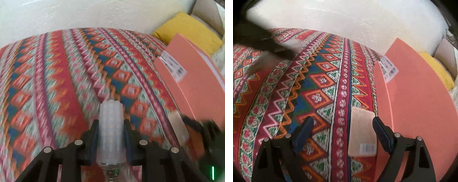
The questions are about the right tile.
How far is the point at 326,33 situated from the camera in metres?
0.36

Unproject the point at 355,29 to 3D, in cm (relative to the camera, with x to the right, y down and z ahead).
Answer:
(6.7, -36.9, 38.0)

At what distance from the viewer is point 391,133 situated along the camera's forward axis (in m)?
0.08

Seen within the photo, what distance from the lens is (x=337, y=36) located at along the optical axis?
1.247 ft

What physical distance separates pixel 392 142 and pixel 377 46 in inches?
21.76

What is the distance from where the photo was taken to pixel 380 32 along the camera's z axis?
1.249 feet

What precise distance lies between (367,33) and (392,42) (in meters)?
0.18

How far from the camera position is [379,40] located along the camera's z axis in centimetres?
41.9

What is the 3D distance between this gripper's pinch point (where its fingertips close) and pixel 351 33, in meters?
0.47

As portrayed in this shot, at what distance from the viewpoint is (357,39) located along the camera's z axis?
0.43 meters

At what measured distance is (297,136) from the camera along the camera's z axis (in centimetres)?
6.6

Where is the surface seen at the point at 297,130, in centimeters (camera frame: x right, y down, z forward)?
(-4.8, 3.7, 7.4)

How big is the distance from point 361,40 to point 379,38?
117mm

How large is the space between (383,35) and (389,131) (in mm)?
544

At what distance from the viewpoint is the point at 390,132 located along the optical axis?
79 mm

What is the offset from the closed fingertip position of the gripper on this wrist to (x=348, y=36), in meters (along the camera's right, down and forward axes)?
(0.025, -0.374, 0.287)

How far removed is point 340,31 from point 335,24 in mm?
51

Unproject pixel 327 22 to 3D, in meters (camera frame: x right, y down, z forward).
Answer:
(-0.092, -0.401, 0.340)

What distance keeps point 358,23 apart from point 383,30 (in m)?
0.15

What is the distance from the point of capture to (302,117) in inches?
4.26
